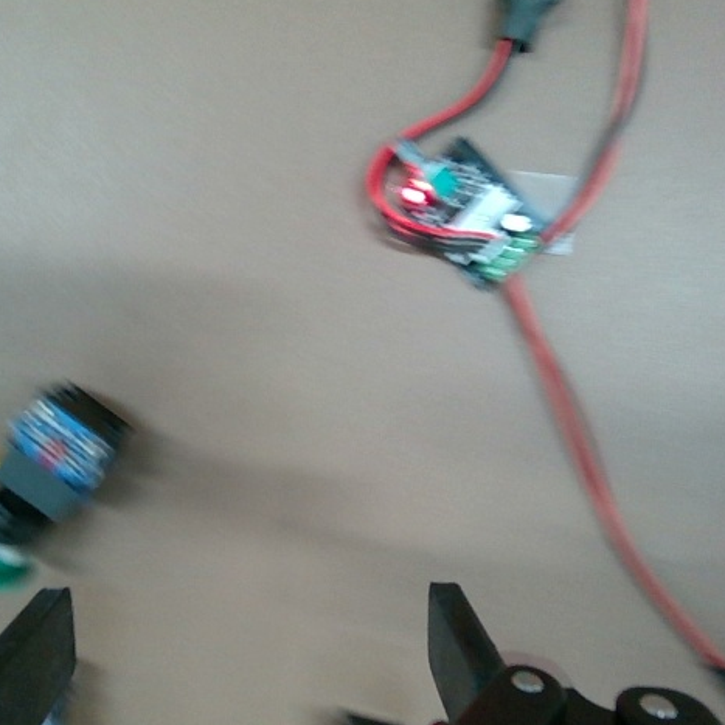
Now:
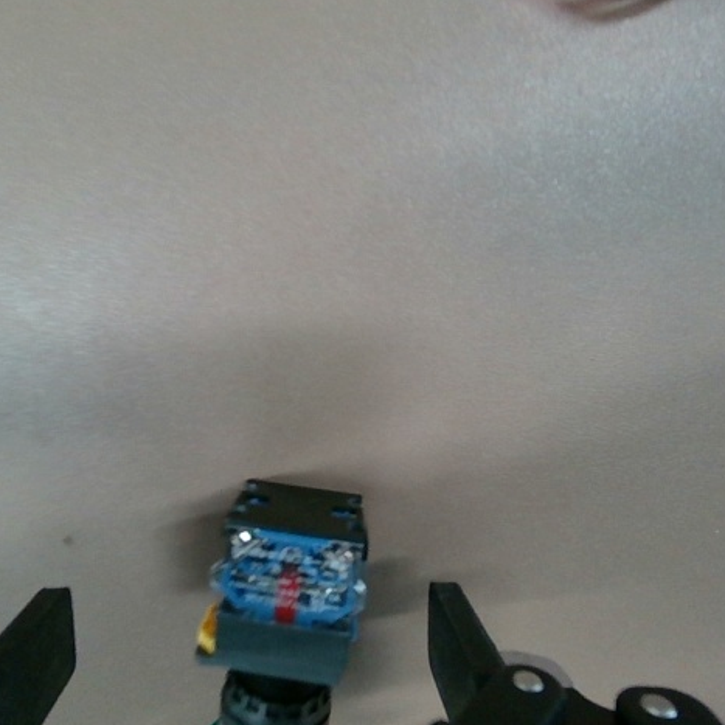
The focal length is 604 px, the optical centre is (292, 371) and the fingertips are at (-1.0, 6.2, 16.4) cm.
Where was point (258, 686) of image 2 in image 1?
[10, 500]
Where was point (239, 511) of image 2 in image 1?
[50, 392]
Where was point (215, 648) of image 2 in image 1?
out of view
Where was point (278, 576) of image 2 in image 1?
[53, 439]
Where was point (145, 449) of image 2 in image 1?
[17, 329]
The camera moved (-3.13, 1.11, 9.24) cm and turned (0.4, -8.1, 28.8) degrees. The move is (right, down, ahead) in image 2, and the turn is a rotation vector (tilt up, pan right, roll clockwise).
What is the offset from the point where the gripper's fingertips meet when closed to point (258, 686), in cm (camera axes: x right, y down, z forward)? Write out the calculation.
Same point in image 1: (10, 500)
Lens distortion: small
Without the rotation = (10, 500) rotated by (-0.4, 8.1, -28.8) degrees = (196, 593)
Disparity in y = 593 − 686 = -93 px
Pixels from centre = 593 − 371 = 222 px
Depth = (focal length × move down − pixels from centre × move ahead) / disparity = (604 × 1.11 − 222 × 9.24) / (-93) = (670.44 − 2051.28) / (-93) = -1380.84 / (-93) = 14.8 cm
Right of the camera = (x − centre x) × depth / focal length = (258 − 292) × 14.8 / 604 = -0.8 cm
Down from the camera = (y − centre y) × depth / focal length = (686 − 371) × 14.8 / 604 = 7.7 cm
Offset = (right, down, depth) − fingertips = (-0.8, 7.7, 14.8) − (-1.0, 6.2, 16.4) = (0.2, 1.5, -1.6) cm
Between the fingers? maybe
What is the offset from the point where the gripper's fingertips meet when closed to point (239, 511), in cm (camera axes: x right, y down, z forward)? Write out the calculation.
Same point in image 1: (50, 392)
Lens distortion: small
Without the rotation = (50, 392) rotated by (-0.4, 8.1, -28.8) degrees = (180, 484)
Disparity in x = 180 − 239 = -59 px
Pixels from centre = 180 − 292 = -112 px
Depth = (focal length × move right − pixels from centre × move ahead) / disparity = (604 × (-3.13) − (-112) × 9.24) / (-59) = (-1890.52 − (-1034.88)) / (-59) = -855.64 / (-59) = 14.5 cm
Right of the camera = (x − centre x) × depth / focal length = (239 − 292) × 14.5 / 604 = -1.3 cm
Down from the camera = (y − centre y) × depth / focal length = (511 − 371) × 14.5 / 604 = 3.4 cm
Offset = (right, down, depth) − fingertips = (-1.3, 3.4, 14.5) − (-1.0, 6.2, 16.4) = (-0.3, -2.8, -1.9) cm
Between the fingers? no
